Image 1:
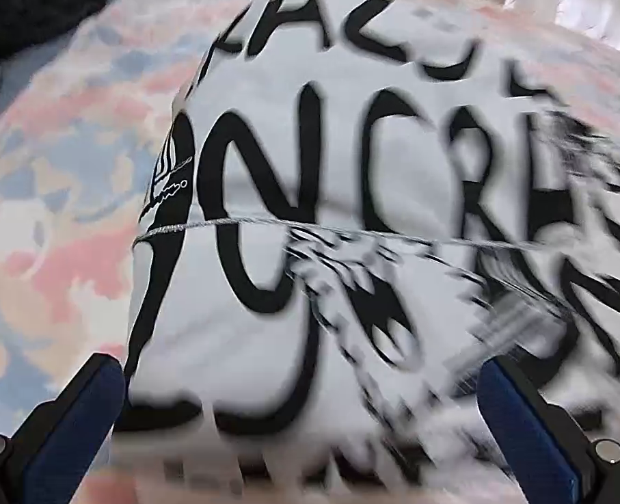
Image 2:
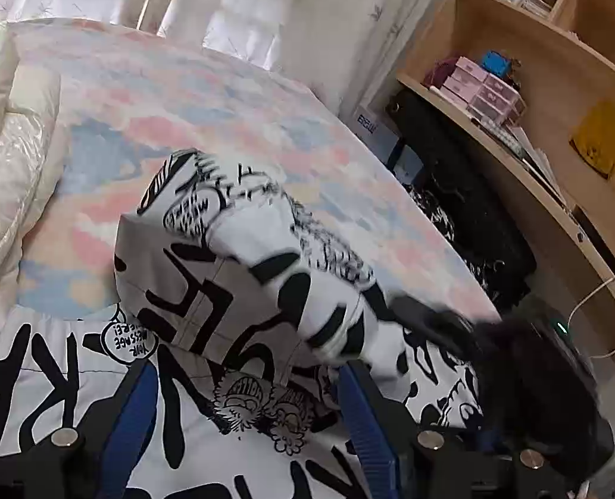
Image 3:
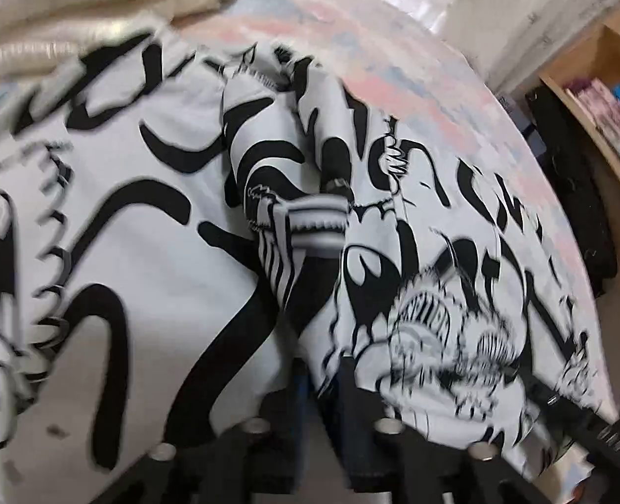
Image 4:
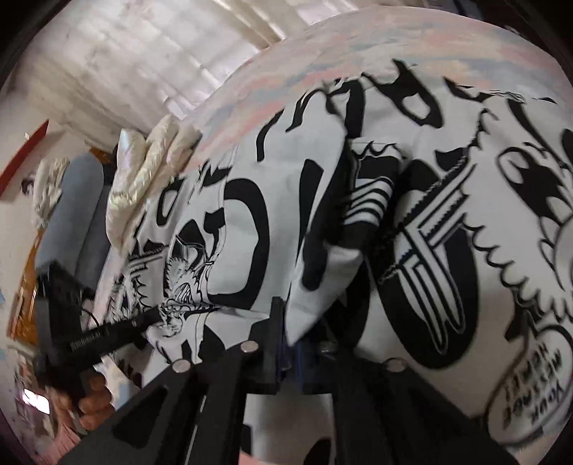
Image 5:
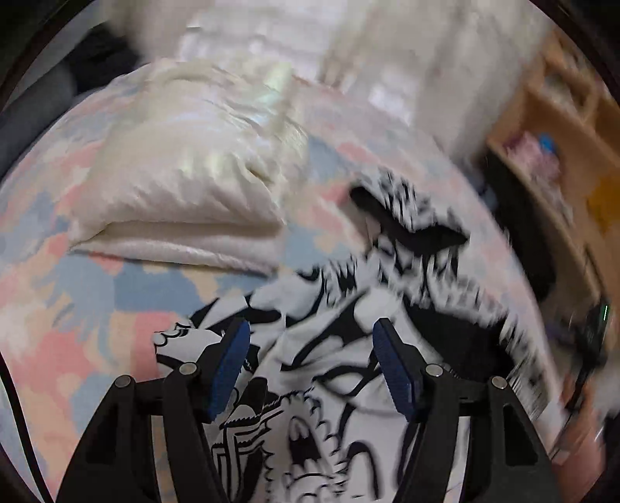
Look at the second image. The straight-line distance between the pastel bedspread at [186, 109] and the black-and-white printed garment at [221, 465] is 600 millimeters.
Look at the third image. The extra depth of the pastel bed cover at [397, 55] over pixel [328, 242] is 319 millimeters.
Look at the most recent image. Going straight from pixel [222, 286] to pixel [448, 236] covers 412 millimeters.
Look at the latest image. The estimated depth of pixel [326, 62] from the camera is 818 millimeters.
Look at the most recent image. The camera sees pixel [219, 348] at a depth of 79 millimeters.
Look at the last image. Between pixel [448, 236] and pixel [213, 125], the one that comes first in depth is pixel [213, 125].
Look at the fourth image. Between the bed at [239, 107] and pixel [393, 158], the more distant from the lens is the bed at [239, 107].
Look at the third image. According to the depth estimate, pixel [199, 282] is 115 millimeters from the camera.
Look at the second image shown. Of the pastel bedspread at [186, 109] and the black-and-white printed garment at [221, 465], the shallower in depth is the black-and-white printed garment.
